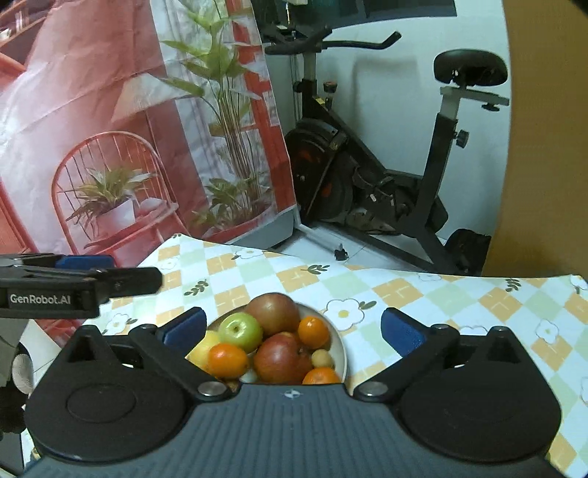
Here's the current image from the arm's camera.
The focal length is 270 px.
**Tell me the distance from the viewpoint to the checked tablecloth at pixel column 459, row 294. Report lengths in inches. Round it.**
It's 13in away.

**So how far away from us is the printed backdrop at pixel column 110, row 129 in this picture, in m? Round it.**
The depth is 0.65m.

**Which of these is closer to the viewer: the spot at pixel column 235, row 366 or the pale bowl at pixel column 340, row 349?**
The spot at pixel column 235, row 366.

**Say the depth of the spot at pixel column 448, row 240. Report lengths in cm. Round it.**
Roughly 99cm from the viewpoint.

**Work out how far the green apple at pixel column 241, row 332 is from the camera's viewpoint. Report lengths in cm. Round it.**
The depth is 27cm.

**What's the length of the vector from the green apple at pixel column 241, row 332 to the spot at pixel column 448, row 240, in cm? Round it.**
I get 100cm.

